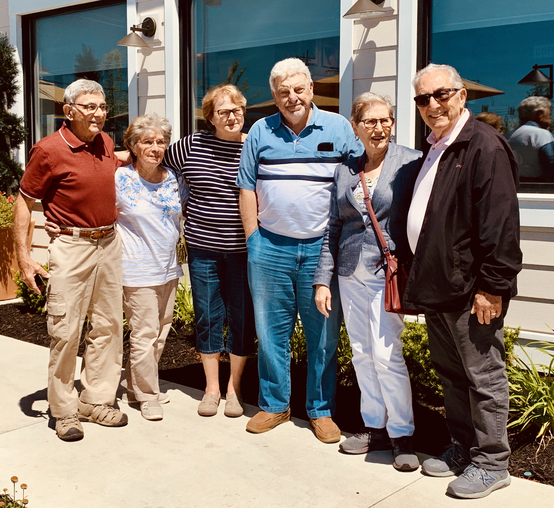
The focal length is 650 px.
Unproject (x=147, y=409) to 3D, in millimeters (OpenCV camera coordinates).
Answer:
(-803, 960, 4008)

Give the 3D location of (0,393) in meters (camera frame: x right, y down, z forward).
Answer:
(-1.89, 0.96, 4.45)

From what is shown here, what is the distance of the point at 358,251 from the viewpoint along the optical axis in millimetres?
3232

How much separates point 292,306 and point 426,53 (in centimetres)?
240

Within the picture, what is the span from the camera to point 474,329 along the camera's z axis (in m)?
2.88

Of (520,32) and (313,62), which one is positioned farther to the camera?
(313,62)

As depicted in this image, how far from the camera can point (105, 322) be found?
3.90m

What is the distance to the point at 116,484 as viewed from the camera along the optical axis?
10.3 ft

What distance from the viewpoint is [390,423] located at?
10.8ft

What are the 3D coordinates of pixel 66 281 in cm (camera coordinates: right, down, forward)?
(-118, 15, 363)

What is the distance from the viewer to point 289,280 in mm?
3639

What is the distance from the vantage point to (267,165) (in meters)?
3.54

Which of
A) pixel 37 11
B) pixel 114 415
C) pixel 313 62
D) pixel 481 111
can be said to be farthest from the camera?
pixel 37 11

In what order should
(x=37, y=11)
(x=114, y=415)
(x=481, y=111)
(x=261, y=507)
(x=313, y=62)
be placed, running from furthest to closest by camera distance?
1. (x=37, y=11)
2. (x=313, y=62)
3. (x=481, y=111)
4. (x=114, y=415)
5. (x=261, y=507)

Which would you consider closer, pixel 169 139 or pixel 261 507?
pixel 261 507

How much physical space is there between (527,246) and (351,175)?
1.89 meters

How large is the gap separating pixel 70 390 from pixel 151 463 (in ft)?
2.53

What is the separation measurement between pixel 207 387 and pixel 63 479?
1202mm

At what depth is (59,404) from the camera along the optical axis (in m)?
3.75

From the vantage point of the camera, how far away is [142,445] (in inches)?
142

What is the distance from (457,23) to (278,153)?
218cm

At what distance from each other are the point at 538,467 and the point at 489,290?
3.59 feet

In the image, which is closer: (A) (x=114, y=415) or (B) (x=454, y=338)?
(B) (x=454, y=338)
